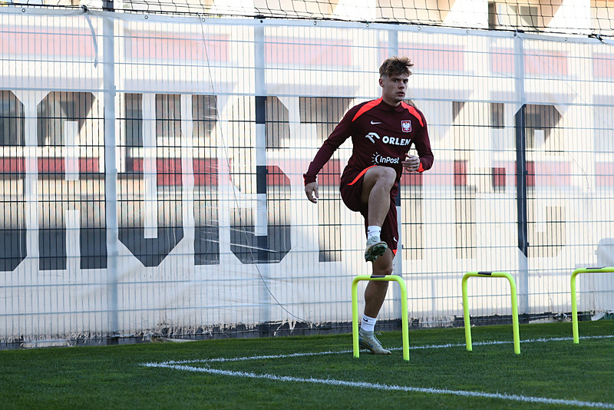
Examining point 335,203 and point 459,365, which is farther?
point 335,203

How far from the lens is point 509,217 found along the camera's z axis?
15.4 metres

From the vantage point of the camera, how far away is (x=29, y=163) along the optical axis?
13094 millimetres

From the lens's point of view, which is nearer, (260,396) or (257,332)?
(260,396)

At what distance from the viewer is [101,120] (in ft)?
43.8

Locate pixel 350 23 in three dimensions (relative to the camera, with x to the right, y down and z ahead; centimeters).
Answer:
(38, -161, 1471)

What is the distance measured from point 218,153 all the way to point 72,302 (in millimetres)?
1783

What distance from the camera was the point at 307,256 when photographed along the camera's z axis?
14.2 meters

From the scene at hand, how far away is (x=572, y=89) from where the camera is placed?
15.9m

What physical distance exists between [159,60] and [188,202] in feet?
3.92

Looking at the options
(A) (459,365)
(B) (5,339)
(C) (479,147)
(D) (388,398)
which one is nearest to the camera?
(D) (388,398)

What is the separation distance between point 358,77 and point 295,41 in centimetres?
68

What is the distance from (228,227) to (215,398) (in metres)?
7.03

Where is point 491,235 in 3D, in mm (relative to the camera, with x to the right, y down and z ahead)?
(1698, 279, 15281)

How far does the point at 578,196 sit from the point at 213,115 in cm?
391

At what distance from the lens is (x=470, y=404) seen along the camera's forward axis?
6082 mm

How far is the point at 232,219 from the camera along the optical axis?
1382 cm

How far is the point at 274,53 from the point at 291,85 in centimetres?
31

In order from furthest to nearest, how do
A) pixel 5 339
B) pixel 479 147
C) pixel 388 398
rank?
1. pixel 479 147
2. pixel 5 339
3. pixel 388 398

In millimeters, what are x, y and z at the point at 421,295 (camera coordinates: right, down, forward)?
(1021, 809, 14773)

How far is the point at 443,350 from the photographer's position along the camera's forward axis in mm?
10242

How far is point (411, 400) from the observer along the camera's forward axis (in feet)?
20.9
